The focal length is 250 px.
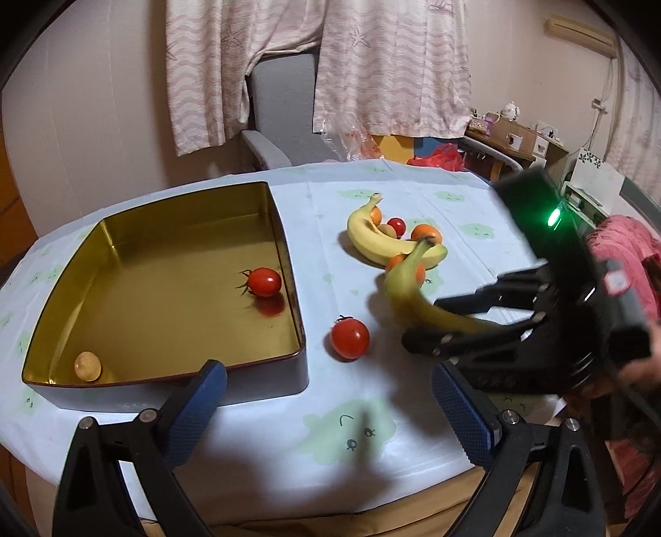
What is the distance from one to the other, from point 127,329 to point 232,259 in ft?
0.474

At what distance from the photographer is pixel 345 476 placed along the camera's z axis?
0.422ft

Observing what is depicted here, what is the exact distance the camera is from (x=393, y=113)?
0.939 meters

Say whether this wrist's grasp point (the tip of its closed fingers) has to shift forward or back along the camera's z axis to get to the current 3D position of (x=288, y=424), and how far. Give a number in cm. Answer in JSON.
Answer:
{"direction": "forward", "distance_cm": 2.3}

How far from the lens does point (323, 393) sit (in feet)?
0.563

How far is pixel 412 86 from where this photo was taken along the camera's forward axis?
0.839 metres

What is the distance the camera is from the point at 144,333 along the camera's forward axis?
19.4 centimetres

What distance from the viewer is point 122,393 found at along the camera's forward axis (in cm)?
11.5

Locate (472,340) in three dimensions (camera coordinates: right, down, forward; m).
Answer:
(0.082, 0.030, 0.125)

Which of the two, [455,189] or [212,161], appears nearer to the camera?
[455,189]

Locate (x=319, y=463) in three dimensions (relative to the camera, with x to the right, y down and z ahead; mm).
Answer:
(-5, 112, 135)

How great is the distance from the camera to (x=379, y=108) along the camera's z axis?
2.761ft

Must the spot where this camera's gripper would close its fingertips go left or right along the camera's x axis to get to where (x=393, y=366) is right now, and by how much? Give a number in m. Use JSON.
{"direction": "right", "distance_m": 0.052}

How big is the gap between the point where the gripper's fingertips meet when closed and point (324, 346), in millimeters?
71

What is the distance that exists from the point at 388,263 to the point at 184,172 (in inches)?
49.61

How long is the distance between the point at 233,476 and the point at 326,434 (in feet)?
0.233

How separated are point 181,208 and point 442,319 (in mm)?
351

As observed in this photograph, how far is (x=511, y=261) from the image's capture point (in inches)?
11.84

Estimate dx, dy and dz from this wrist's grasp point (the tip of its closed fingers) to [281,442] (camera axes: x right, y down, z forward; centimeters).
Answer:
(-3.0, 6.7, 1.3)

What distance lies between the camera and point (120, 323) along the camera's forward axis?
0.650 ft

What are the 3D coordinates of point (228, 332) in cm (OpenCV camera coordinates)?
(-8.6, 3.8, 20.5)

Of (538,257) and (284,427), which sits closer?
(538,257)

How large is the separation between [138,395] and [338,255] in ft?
0.794

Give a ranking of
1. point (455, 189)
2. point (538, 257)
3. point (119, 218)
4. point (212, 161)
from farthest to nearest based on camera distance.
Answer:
point (212, 161), point (455, 189), point (119, 218), point (538, 257)

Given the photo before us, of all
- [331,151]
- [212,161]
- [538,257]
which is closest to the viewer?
[538,257]

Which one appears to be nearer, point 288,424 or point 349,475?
point 349,475

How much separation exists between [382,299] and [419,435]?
0.131 metres
